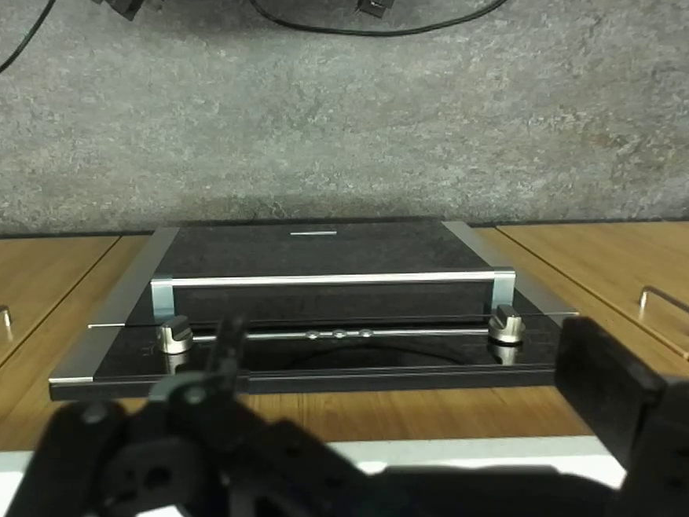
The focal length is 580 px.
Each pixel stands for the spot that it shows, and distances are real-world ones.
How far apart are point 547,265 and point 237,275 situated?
20.91 inches

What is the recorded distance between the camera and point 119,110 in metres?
1.195

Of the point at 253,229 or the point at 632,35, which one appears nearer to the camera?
the point at 253,229

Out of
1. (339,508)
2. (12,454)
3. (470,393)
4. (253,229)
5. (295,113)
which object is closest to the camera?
(339,508)

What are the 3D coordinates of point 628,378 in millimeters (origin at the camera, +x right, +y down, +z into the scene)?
(62, 26, 132)

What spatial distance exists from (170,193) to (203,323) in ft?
2.174

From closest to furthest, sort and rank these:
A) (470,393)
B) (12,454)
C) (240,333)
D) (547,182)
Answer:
(240,333) < (12,454) < (470,393) < (547,182)

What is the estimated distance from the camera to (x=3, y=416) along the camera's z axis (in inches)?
20.70

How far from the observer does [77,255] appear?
3.411ft

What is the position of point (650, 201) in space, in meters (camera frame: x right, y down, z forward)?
(0.675, -0.126, 1.353)

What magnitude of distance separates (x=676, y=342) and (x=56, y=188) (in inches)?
46.50

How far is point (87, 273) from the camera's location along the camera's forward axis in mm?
936

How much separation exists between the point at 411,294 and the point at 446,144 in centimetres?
62.0

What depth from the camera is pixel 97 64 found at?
1.162 metres

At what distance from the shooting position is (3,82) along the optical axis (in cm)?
116.0

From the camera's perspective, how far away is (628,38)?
1.237 metres

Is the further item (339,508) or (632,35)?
(632,35)

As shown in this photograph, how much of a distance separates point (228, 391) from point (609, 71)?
133.4 centimetres

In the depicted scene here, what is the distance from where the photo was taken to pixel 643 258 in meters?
1.018

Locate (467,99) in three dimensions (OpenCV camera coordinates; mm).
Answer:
(256, -334, 1245)

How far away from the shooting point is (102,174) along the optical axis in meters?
1.236

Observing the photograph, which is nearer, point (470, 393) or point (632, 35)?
point (470, 393)
